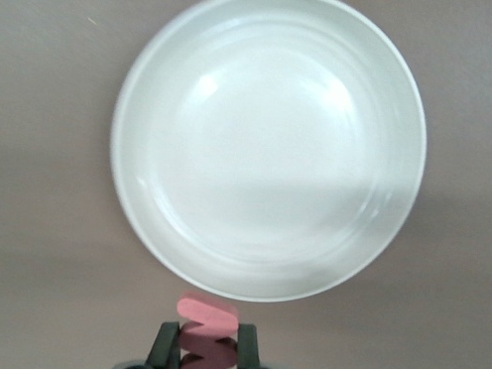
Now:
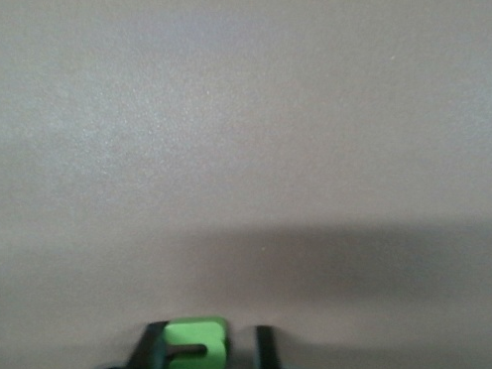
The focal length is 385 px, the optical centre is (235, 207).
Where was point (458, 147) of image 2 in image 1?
out of view
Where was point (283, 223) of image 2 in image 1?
out of view
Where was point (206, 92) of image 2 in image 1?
out of view
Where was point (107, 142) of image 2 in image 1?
out of view
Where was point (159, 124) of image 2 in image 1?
out of view
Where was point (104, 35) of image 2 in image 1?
out of view
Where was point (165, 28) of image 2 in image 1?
out of view
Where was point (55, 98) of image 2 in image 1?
out of view
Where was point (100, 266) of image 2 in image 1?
out of view
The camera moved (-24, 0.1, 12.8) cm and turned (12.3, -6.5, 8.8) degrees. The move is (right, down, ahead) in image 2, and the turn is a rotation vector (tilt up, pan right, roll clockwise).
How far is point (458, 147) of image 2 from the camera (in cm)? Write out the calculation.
In image 1: out of view, so can't triangulate
Depth by eye ≈ 14.8 cm
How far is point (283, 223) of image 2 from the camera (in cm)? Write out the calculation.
In image 1: out of view, so can't triangulate
Depth by eye ≈ 15.4 cm
